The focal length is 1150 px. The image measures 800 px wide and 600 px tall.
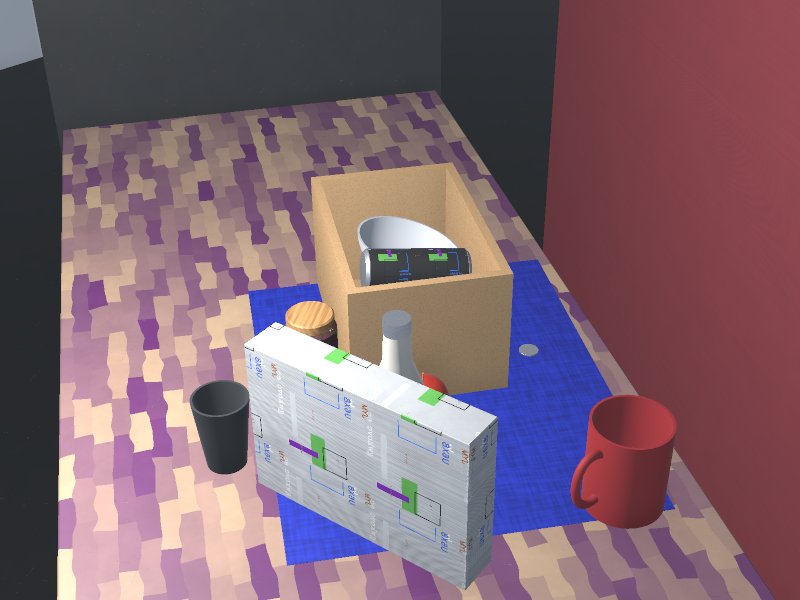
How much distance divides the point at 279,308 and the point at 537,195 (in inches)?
82.03

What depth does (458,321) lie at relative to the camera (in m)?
1.381

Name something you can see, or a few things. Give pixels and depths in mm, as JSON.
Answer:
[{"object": "can", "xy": [412, 264], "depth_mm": 1407}, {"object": "cup", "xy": [225, 429], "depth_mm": 1278}]

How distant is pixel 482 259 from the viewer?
1.452 m

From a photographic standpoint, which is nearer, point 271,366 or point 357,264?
point 271,366

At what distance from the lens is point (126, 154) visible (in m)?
2.020

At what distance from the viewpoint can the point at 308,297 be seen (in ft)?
5.352

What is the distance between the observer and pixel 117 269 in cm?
170.0

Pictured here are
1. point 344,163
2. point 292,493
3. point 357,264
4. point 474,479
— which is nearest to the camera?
point 474,479

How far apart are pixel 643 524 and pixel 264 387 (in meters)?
0.436

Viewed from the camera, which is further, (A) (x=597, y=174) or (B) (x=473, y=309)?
(A) (x=597, y=174)

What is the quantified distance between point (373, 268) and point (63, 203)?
0.714 meters

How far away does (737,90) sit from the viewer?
5.250 ft

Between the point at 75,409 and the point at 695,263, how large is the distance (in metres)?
0.967

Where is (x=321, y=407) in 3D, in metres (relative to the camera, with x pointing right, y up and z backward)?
(-0.080, -0.110, -1.173)

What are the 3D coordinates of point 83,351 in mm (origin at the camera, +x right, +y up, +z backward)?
(-422, -69, -1529)

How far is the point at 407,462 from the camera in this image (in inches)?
44.53

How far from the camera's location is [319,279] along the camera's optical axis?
162.7 cm
